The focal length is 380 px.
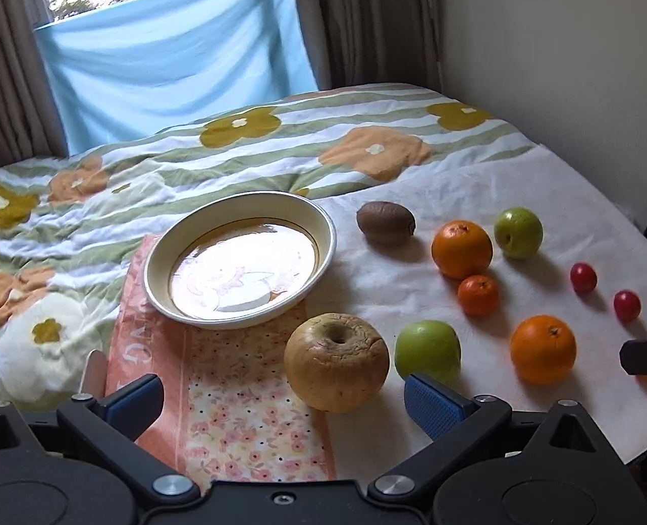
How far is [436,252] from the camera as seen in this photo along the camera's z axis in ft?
1.125

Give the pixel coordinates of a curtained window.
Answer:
(171, 57)

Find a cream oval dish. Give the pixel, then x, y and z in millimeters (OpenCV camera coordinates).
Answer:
(241, 259), at (-86, -4, 395)

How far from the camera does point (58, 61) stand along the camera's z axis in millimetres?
1124

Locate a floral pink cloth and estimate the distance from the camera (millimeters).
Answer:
(241,425), 261 millimeters

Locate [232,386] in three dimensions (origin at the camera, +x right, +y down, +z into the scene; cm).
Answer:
(-7.3, 10.0, 28.7)

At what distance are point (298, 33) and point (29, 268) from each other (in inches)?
53.08

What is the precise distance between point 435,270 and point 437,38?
1419 mm

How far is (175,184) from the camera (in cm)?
93.9

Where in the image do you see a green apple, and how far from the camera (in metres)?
(427, 351), 0.248 metres

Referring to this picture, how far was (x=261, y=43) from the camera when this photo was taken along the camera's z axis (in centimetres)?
141.2

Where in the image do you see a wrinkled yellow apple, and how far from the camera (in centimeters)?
(336,362), 22.9 centimeters

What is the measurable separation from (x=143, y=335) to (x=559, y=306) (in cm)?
40.6

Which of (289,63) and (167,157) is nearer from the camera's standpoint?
(167,157)

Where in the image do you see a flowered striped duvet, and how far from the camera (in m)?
[241, 143], 1.056 m

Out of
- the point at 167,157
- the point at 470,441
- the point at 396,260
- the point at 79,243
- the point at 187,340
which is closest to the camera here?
the point at 470,441

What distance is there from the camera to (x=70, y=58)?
3.740ft

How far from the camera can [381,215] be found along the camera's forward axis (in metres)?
0.387

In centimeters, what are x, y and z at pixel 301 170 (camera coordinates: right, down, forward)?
(-5.2, -22.9, 91.9)

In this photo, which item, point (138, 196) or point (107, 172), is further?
point (107, 172)

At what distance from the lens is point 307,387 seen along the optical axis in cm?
23.4

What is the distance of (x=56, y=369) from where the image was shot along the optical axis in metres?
0.526

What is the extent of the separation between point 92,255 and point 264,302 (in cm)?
65.9
